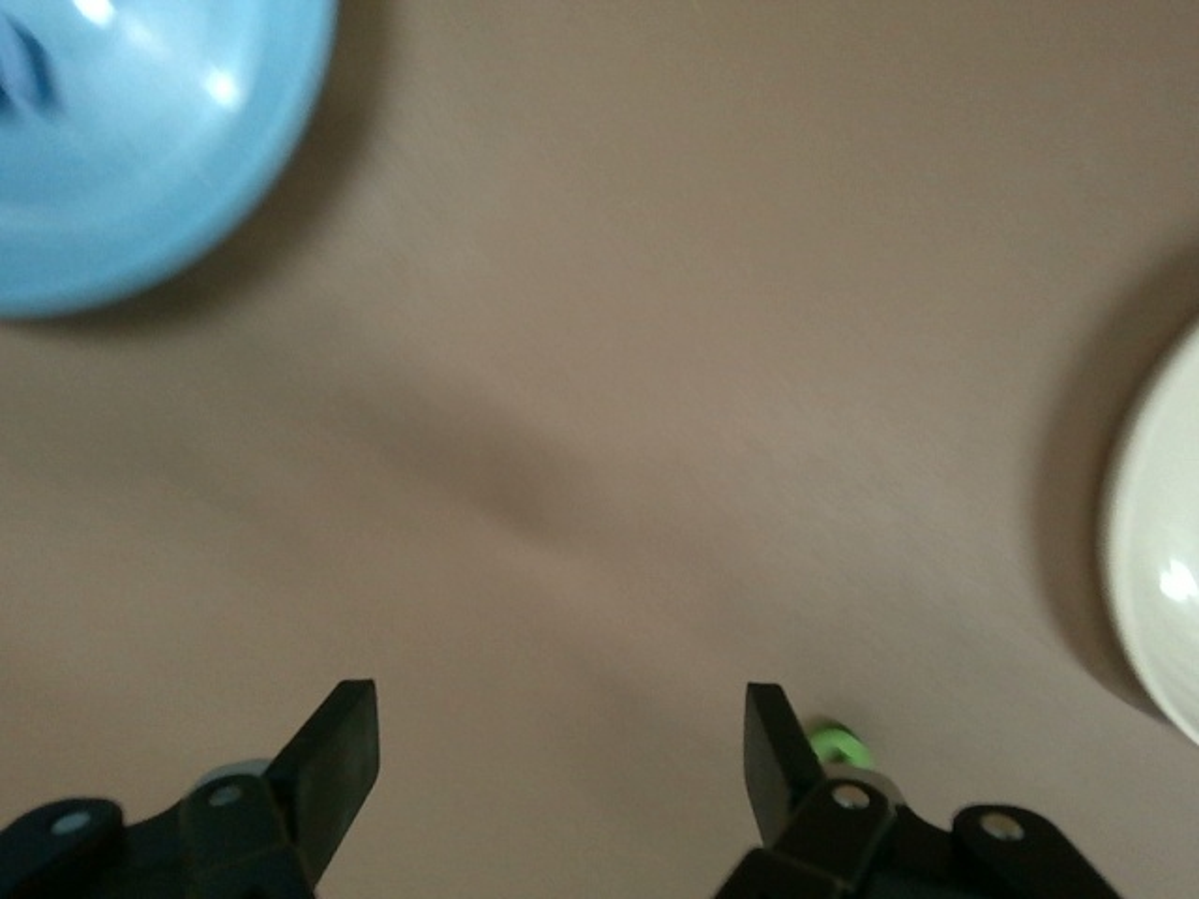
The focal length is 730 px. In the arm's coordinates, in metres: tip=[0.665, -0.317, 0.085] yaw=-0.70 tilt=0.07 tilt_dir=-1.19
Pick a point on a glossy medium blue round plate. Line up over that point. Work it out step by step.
Glossy medium blue round plate: pixel (156, 113)
Going straight down, the gripper lands at: (560, 605)
Error right in the picture ≈ -0.116 m
Error up in the picture ≈ 0.161 m
Picture right, in the arm's axes = (cos(yaw), sin(yaw)) = (cos(-0.70), sin(-0.70)) = (0.765, -0.644)
Picture up, in the arm's axes = (-sin(yaw), cos(yaw)) = (0.644, 0.765)
Move = error right × picture right + error up × picture up = -0.116 × (0.765, -0.644) + 0.161 × (0.644, 0.765) = (0.015, 0.198) m
Target = tip + move = (0.665, -0.317) + (0.015, 0.198) = (0.680, -0.119) m
Distance to move = √(0.015² + 0.198²) = 0.199 m
Lined up before moving (within 0.02 m)? 0.199 ≥ 0.02, so no
